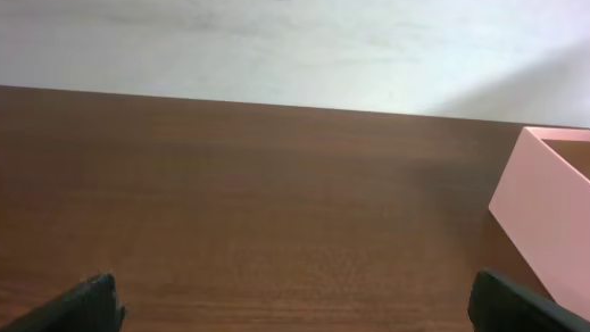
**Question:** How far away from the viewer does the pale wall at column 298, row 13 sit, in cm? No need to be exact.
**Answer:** 55 centimetres

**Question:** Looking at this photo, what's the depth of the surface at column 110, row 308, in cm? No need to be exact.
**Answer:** 9 centimetres

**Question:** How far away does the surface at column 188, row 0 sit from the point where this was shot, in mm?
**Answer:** 543 millimetres

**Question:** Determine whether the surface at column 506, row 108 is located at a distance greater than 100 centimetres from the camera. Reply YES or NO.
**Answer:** NO

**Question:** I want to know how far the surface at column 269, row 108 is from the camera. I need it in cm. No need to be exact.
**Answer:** 61 centimetres

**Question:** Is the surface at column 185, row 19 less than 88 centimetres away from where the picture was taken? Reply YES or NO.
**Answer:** YES

